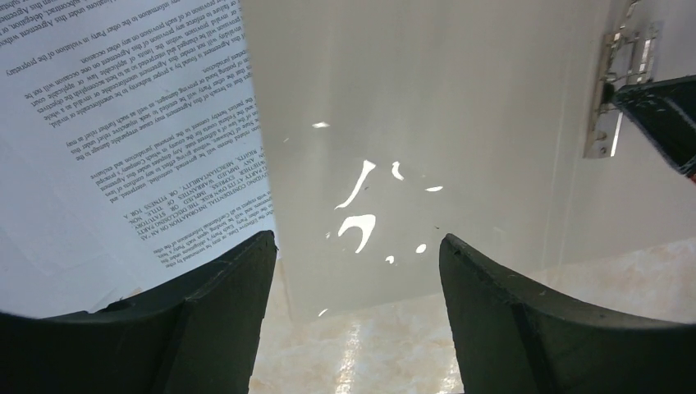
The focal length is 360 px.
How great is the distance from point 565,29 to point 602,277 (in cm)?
24.5

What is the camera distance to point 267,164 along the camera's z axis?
238 millimetres

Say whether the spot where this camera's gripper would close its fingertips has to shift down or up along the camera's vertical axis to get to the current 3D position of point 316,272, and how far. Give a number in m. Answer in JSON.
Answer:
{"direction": "down", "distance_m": 0.039}

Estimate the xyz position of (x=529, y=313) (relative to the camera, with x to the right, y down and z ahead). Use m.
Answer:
(0.036, 0.024, 0.072)

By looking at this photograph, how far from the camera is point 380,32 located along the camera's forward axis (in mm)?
228

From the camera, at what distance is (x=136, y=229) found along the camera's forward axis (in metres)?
0.23

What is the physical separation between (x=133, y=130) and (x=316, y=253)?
145mm

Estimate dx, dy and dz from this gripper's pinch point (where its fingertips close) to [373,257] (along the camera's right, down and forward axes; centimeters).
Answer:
(1.5, 2.8, 13.2)

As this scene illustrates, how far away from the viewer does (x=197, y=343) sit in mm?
79

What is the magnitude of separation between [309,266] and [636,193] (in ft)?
1.01

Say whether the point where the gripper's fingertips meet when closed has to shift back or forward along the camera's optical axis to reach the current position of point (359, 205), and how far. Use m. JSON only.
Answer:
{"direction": "forward", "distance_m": 0.115}

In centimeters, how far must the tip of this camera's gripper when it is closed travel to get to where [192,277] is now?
7.0

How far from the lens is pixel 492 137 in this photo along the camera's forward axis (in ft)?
0.89

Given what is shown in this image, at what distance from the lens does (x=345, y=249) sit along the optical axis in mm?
273

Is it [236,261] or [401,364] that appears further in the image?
[401,364]

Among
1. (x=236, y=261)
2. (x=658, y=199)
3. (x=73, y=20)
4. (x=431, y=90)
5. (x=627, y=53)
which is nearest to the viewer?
(x=236, y=261)

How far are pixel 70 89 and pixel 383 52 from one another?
18.6 centimetres

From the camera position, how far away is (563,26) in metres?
0.26

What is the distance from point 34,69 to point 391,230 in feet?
0.79

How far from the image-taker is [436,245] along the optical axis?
29.2cm

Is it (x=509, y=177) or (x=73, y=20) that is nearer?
(x=73, y=20)

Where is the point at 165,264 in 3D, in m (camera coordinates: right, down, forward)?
(-0.130, 0.047, 0.244)

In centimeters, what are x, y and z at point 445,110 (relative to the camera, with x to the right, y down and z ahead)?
(6.6, -6.3, 25.6)

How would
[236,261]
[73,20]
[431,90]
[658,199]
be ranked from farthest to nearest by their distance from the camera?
[658,199]
[431,90]
[73,20]
[236,261]

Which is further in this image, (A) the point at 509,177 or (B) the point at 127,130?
(A) the point at 509,177

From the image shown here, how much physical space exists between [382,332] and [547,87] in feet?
0.79

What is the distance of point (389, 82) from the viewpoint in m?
0.24
